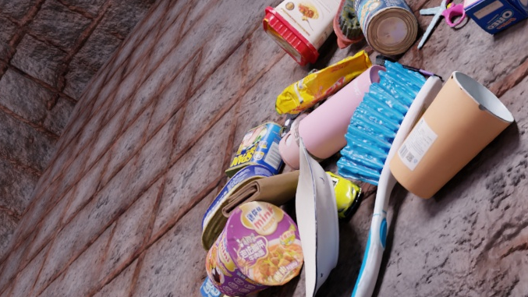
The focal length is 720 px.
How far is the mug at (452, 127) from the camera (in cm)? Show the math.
Opposite edges: (397, 182), (489, 90)
Physical size parallel to the image plane ~ 13.5 cm
Apparent size = sqrt((489 - 397)**2 + (182 - 90)**2) = 130 px
Distance from the camera = focal length * physical size / apparent size = 720 * 13.5 / 130 = 74.8 cm
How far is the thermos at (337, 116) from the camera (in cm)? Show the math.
Opposite edges: (279, 147), (384, 69)
Physical size parallel to the image plane ~ 17.9 cm
Apparent size = sqrt((384 - 279)**2 + (147 - 69)**2) = 131 px
Distance from the camera = focal length * physical size / apparent size = 720 * 17.9 / 131 = 98.4 cm
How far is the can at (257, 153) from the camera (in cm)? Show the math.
Opposite edges: (225, 170), (280, 169)
Physical size parallel to the image plane ~ 8.8 cm
Apparent size = sqrt((280 - 225)**2 + (170 - 169)**2) = 55 px
Distance from the camera = focal length * physical size / apparent size = 720 * 8.8 / 55 = 115.2 cm
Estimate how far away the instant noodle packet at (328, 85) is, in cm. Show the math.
Opposite edges: (275, 111), (368, 55)
Physical size parallel to the image plane ~ 15.8 cm
Apparent size = sqrt((368 - 275)**2 + (111 - 55)**2) = 109 px
Distance from the camera = focal length * physical size / apparent size = 720 * 15.8 / 109 = 104.4 cm
